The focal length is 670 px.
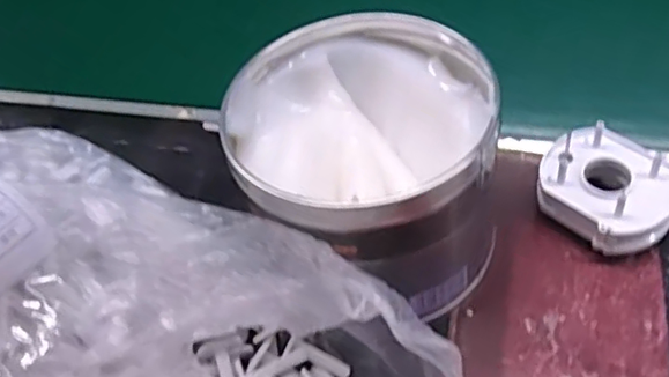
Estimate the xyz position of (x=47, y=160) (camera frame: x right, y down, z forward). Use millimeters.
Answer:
(-134, -14, 322)

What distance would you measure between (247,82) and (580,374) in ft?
0.70

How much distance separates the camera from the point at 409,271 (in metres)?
0.33

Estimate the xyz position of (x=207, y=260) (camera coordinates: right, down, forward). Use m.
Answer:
(-0.048, 0.027, 0.260)

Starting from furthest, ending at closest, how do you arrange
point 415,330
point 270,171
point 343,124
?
1. point 343,124
2. point 270,171
3. point 415,330

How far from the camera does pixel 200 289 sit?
25.9 cm

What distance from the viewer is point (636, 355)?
312 mm

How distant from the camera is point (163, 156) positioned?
44.3 cm

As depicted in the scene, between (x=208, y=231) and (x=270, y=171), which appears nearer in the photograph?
(x=208, y=231)

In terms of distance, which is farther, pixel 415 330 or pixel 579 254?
pixel 579 254

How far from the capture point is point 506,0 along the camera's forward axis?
792mm

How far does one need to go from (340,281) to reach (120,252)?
89 mm

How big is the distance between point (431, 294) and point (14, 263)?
182 mm

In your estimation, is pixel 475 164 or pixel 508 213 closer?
pixel 475 164

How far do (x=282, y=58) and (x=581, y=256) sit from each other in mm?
190

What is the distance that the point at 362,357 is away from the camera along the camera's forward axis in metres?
0.32

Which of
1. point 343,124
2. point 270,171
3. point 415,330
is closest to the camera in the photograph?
point 415,330

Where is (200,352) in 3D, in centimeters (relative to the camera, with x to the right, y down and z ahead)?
(-6.1, 7.5, 31.8)

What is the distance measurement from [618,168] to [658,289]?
0.214 feet

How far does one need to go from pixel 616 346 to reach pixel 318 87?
19.6 centimetres

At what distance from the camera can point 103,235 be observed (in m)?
0.28

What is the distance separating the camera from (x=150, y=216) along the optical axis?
28.2cm

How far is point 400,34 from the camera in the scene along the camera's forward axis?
346 mm
